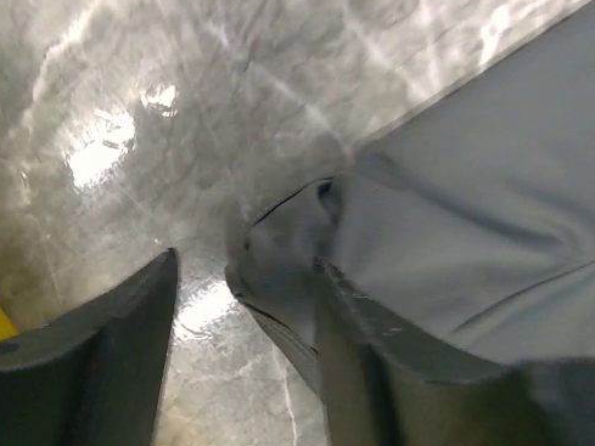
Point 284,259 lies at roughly 7.7 inches from the camera.
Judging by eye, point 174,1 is 6.3 inches from the camera.
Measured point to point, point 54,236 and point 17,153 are 1.3 inches apart.
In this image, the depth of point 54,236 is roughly 6.9 inches.
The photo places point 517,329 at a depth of 8.9 inches.
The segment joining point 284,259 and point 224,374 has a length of 2.3 inches.
